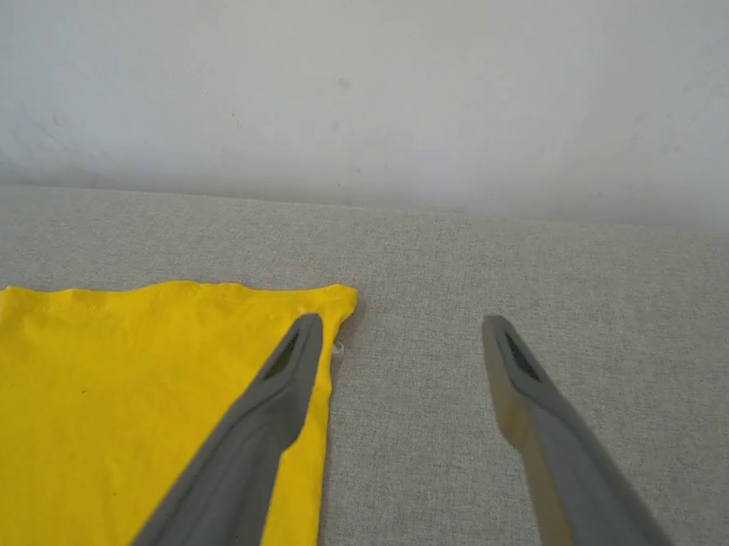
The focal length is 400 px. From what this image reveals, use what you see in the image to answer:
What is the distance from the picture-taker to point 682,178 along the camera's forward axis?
344 millimetres

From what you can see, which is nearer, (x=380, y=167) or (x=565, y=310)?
(x=565, y=310)

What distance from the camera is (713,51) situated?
25.4 centimetres

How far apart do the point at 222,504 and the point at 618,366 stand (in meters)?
0.260

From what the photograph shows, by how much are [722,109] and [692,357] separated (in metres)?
0.203

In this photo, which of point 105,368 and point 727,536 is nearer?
point 727,536

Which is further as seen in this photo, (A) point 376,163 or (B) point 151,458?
(A) point 376,163

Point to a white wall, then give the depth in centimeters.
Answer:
(406,79), 33.8 centimeters

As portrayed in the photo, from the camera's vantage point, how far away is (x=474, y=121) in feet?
1.161

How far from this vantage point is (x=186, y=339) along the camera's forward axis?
0.293 meters

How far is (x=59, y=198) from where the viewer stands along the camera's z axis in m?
0.404

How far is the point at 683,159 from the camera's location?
12.89 inches

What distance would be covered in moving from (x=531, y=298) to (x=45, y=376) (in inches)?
13.37

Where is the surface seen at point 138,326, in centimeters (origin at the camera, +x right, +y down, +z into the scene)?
(-16.3, 3.9, 30.5)

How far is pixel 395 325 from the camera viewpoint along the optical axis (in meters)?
0.277

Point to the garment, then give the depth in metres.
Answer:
(88, 389), 0.278 metres

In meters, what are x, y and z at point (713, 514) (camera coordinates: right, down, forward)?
(0.191, 0.133, 0.195)

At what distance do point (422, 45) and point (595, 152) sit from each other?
0.601 ft

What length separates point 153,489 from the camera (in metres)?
0.231
